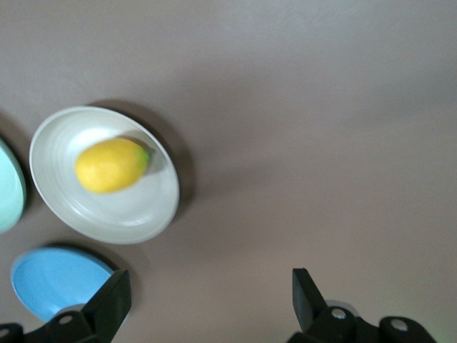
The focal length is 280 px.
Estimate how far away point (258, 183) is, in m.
0.373
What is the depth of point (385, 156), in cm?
33.6
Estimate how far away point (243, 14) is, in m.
0.289
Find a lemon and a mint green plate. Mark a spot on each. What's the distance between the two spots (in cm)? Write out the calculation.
Lemon: at (110, 166), depth: about 31.7 cm
Mint green plate: at (11, 176), depth: about 39.7 cm
Difference in the image plane: about 18.0 cm
Depth difference = 39.7 - 31.7 = 8.0 cm
Distance = sqrt(difference in the image plane^2 + depth difference^2) = sqrt(18.0^2 + 8.0^2) = 19.7 cm
